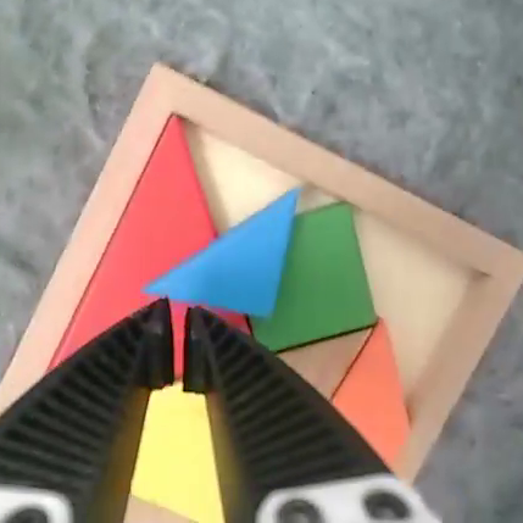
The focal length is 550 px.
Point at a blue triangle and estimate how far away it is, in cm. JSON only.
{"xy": [234, 276], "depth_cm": 15.0}
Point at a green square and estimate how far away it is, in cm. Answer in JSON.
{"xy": [323, 300], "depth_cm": 15.8}
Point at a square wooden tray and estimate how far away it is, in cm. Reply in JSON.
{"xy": [445, 279], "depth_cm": 16.7}
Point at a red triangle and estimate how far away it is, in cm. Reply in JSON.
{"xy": [166, 224], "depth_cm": 15.2}
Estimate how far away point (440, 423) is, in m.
0.166
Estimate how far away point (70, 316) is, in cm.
15.3
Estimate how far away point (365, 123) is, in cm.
16.2
